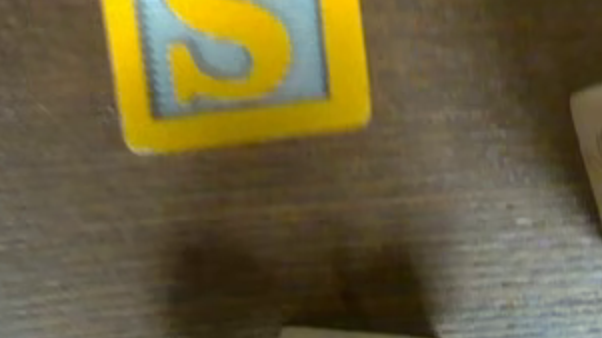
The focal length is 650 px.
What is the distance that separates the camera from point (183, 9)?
7.9 centimetres

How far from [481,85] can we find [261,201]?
0.043 meters

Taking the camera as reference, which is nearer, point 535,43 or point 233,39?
point 233,39

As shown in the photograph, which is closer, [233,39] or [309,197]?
[233,39]

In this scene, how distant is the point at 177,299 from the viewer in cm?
11.5

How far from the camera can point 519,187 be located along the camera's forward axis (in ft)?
0.376

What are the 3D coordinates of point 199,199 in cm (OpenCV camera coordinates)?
(-1.8, 0.5, 11.3)

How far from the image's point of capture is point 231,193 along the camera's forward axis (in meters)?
0.113

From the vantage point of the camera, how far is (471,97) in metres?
0.113

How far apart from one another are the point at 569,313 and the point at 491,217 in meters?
0.023

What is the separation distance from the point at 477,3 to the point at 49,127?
7.6cm

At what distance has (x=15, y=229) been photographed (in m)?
0.112

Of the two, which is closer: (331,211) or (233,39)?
(233,39)

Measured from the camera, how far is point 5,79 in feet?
0.361

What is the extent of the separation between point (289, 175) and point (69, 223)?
4.0cm

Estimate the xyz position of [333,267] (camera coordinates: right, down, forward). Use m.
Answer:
(0.006, 0.017, 0.115)

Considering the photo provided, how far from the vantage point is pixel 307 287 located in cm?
11.5

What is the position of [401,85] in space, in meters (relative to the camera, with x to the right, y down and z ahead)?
(0.017, -0.014, 0.112)

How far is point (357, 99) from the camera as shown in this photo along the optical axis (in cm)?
8.1

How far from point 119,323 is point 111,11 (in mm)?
60

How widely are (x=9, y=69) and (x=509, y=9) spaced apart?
85 millimetres
